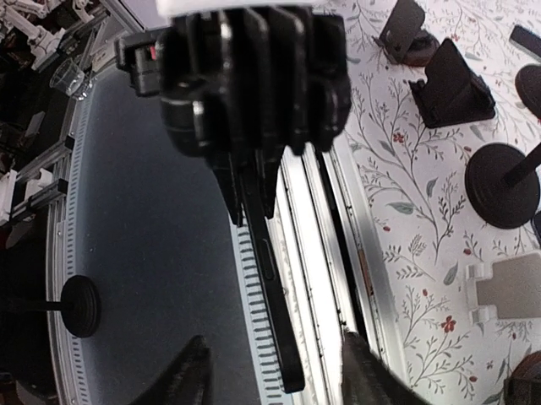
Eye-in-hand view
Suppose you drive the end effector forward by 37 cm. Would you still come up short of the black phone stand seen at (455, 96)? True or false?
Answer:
false
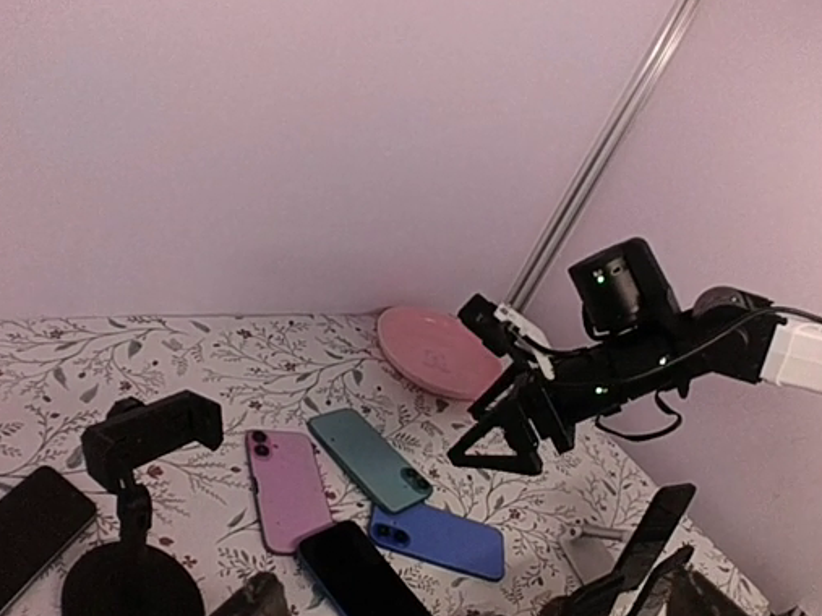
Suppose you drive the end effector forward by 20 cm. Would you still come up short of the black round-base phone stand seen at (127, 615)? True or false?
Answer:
false
